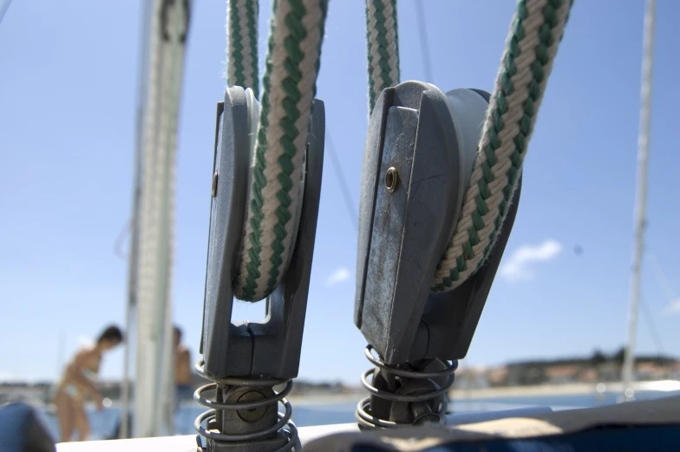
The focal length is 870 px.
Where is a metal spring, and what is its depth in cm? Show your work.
Location: (407, 398)
Edge pixels: (356, 406), (454, 376)
Size in the image = √((454 - 356)² + (406 - 376)²) = 102 px
True size ≈ 3.2 cm
Depth = focal length × true size / size in the image = 870 × 3.2 / 102 = 27.3 cm
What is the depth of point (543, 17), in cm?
22.1
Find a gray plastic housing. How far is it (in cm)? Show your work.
Location: (224, 251)
Edge pixels: (245, 92), (252, 376)
Size in the image = √((252 - 245)² + (376 - 92)²) = 284 px
True size ≈ 8.2 cm
Depth = focal length × true size / size in the image = 870 × 8.2 / 284 = 25.1 cm
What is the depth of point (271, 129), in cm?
23.0
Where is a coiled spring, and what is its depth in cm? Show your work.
Location: (405, 392)
Edge pixels: (357, 405), (454, 379)
Size in the image = √((454 - 357)² + (405 - 379)²) = 100 px
True size ≈ 3.1 cm
Depth = focal length × true size / size in the image = 870 × 3.1 / 100 = 27.0 cm
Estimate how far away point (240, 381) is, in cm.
25.1
